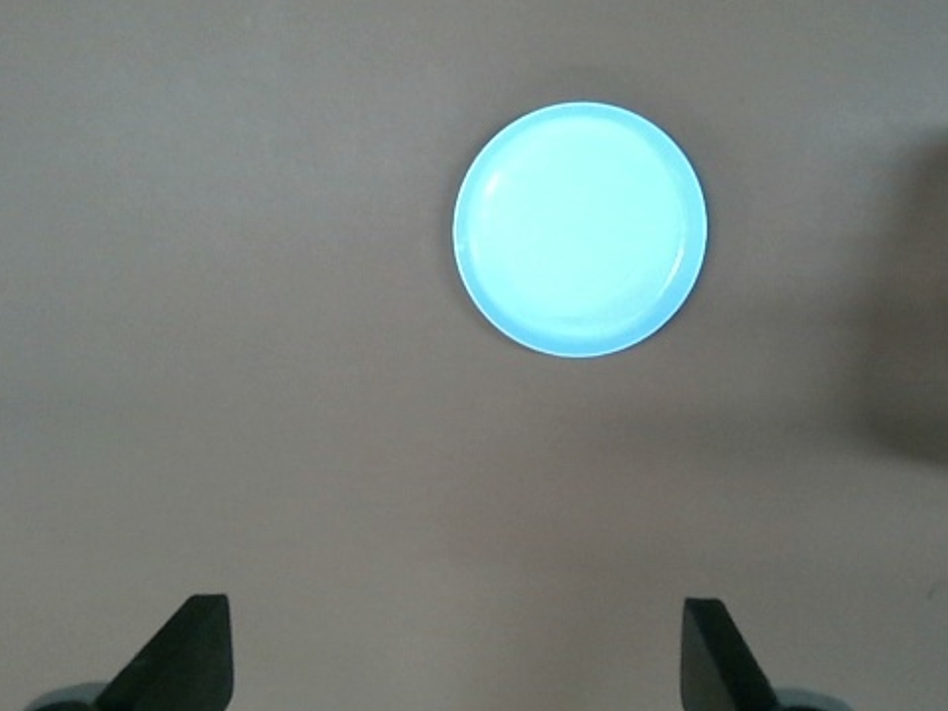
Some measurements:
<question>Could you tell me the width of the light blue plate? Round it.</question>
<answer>18 centimeters.</answer>
